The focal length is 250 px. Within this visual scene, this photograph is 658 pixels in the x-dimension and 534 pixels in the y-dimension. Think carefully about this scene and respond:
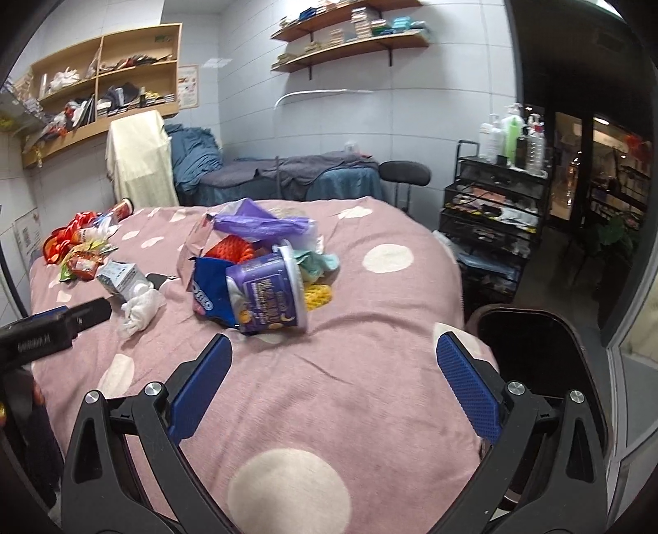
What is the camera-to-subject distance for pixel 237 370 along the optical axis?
0.178m

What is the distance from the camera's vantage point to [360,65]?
1256 millimetres

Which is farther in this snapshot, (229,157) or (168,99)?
(229,157)

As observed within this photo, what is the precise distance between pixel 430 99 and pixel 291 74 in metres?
1.203

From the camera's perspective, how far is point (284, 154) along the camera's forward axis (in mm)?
2038

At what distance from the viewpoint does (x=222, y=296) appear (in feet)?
0.813

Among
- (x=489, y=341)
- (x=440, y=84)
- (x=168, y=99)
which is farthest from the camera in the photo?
(x=168, y=99)

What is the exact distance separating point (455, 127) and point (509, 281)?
88.9cm

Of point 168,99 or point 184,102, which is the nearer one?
point 168,99

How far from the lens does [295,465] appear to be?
114 mm

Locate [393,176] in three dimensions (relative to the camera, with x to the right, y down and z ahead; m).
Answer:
(0.339, -0.508, 1.347)

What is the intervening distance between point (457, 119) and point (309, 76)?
1.173 meters

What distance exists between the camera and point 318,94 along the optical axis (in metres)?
1.560

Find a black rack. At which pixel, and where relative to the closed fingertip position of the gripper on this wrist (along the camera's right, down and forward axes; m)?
(494,230), offset (0.488, -0.144, 0.530)

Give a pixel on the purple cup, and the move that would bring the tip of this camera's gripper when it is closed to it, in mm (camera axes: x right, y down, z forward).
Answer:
(267, 296), offset (-56, -11, 75)

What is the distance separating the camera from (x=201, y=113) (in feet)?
7.730

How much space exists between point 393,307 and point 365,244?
0.508 feet

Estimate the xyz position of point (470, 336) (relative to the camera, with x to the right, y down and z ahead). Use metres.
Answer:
(0.138, 0.071, 0.223)

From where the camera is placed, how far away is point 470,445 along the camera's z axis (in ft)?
0.455

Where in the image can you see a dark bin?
(531, 349)
